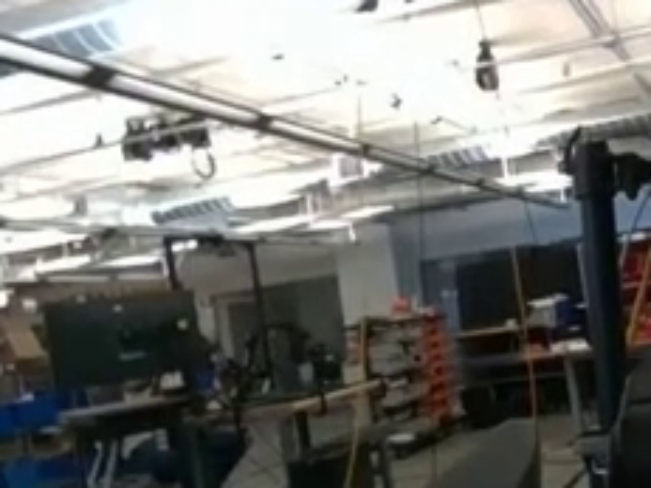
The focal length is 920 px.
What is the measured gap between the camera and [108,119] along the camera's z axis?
573.9 centimetres

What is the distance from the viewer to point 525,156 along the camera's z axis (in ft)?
17.878

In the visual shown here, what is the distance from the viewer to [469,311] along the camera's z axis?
5.335 meters

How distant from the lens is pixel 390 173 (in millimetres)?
5716

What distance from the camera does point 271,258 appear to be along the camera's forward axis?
227.37 inches

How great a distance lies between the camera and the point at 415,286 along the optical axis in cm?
553.7

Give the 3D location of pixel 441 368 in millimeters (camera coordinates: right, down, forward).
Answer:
(668, 716, 5280)

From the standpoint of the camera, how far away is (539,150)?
5427 mm

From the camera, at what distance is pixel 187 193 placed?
591.0 centimetres

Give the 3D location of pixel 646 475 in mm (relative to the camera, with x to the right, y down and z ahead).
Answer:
(149, 109, 405)

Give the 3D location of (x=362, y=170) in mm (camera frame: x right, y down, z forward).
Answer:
(243, -445, 5723)

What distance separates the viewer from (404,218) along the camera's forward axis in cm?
566.8
